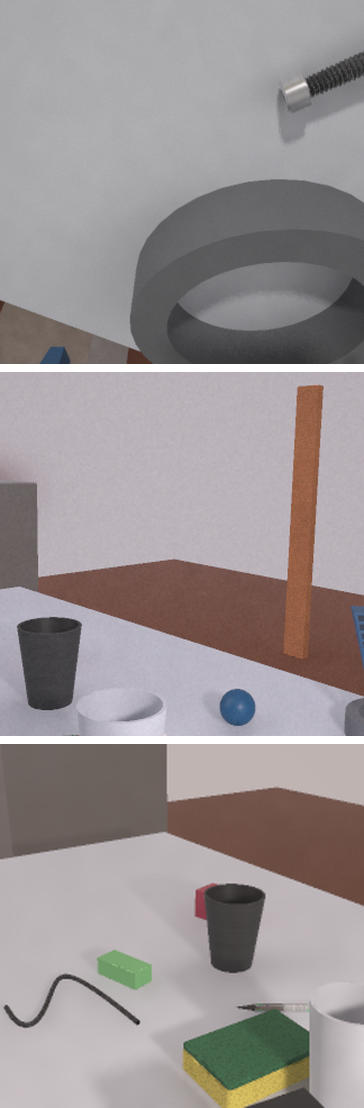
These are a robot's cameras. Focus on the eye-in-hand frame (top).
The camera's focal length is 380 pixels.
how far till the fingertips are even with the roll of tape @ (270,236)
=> Around 0.8 inches
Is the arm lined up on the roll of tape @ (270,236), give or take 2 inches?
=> Yep
